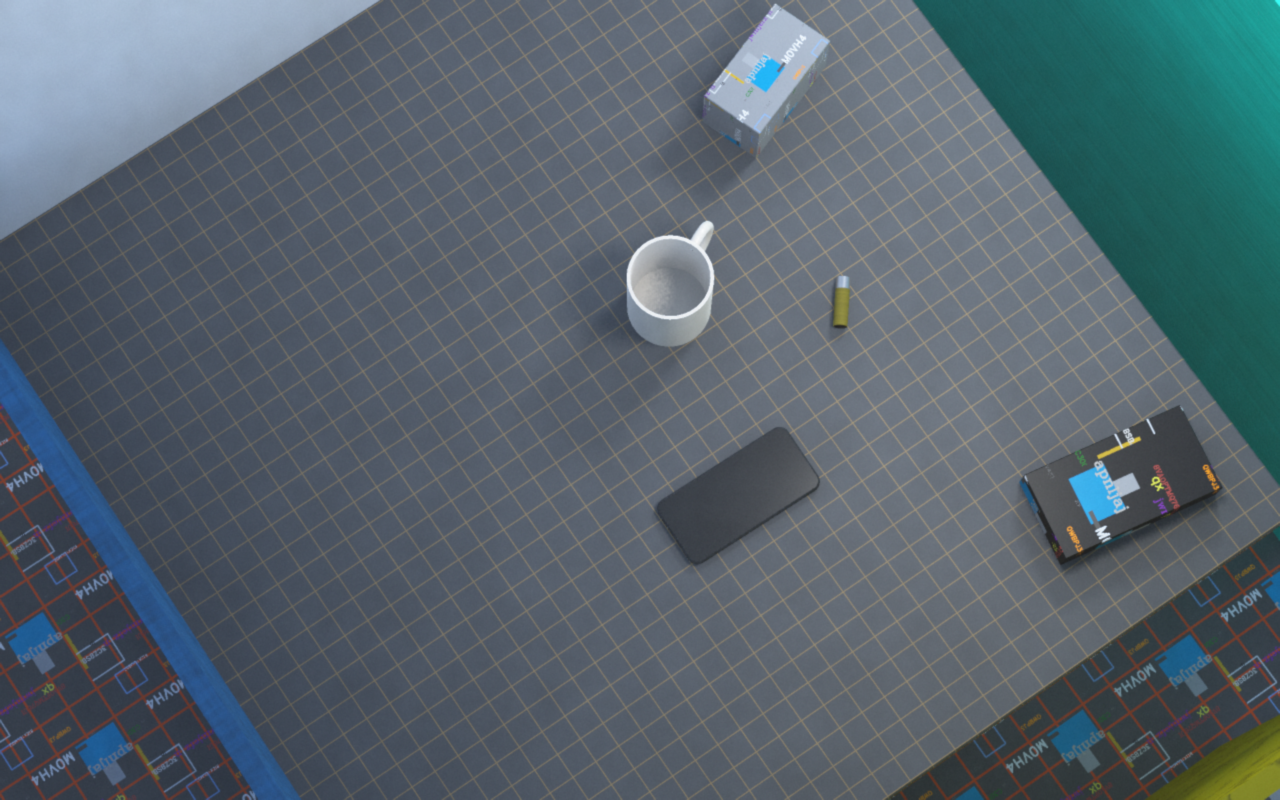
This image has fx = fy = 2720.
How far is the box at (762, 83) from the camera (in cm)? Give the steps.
Real span ~ 13.6 cm
Edge pixels: (723, 135), (807, 25)
Apparent span = sqrt((807 - 723)**2 + (135 - 25)**2) = 138 px
Distance from the camera = focal length * real span / apparent span = 2720 * 13.6 / 138 = 268.1 cm
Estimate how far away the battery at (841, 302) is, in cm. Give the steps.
Real span ~ 5.2 cm
Edge pixels: (840, 328), (843, 276)
Apparent span = sqrt((843 - 840)**2 + (328 - 276)**2) = 52 px
Distance from the camera = focal length * real span / apparent span = 2720 * 5.2 / 52 = 272.0 cm
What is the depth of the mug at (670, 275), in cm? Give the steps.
Real span ~ 10.9 cm
Edge pixels: (670, 236), (670, 346)
Apparent span = 346 - 236 = 110 px
Distance from the camera = focal length * real span / apparent span = 2720 * 10.9 / 110 = 269.5 cm
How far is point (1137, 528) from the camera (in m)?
2.603
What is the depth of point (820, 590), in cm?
260.5
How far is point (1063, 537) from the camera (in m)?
2.582
